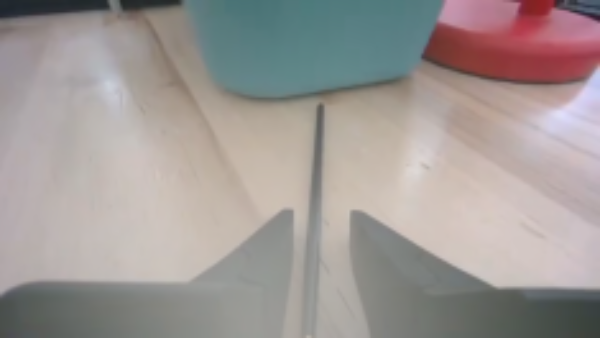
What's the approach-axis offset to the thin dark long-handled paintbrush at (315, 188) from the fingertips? 1.3 inches
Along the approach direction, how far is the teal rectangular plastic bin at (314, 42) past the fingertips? 4.1 inches
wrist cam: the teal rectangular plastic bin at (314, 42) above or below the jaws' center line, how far up by 2.5 inches
